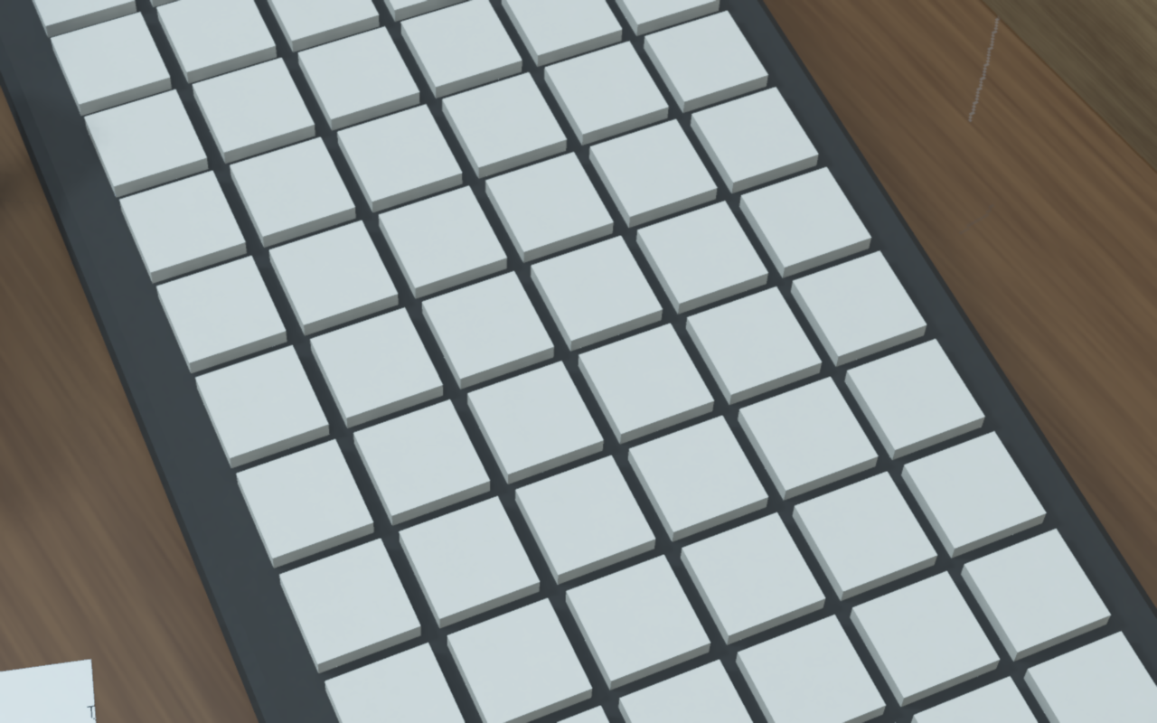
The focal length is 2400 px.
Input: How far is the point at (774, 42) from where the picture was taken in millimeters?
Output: 422
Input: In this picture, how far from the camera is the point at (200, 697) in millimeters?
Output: 362
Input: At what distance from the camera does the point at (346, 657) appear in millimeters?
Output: 349
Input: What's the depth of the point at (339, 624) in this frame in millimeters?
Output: 350
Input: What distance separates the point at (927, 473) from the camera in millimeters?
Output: 369
